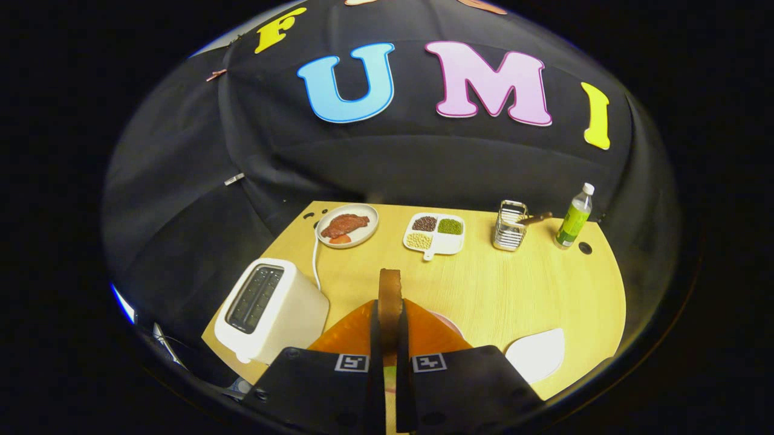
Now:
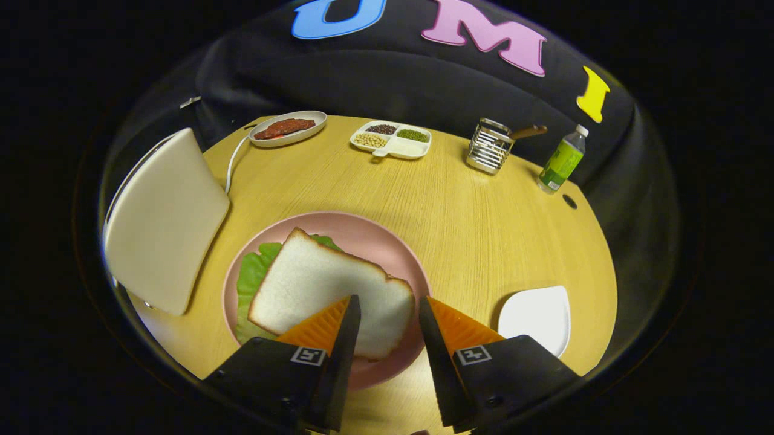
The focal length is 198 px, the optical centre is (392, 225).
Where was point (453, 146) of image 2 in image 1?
[483, 227]
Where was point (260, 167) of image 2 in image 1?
[339, 267]
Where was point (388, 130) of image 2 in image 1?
[430, 224]
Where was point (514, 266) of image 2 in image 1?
[524, 323]
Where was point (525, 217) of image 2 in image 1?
[537, 282]
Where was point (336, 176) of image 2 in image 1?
[401, 276]
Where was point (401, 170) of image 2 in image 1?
[445, 265]
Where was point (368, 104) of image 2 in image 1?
[406, 193]
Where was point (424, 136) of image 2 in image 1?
[458, 225]
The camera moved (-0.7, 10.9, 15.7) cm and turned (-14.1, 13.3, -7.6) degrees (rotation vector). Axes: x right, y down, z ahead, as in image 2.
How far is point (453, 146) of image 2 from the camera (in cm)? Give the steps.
Same point in image 1: (483, 227)
Lens distortion: too large to triangulate
Depth ≈ 43.7 cm
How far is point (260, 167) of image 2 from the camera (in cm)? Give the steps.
Same point in image 1: (339, 267)
Lens distortion: too large to triangulate
Depth ≈ 30.2 cm
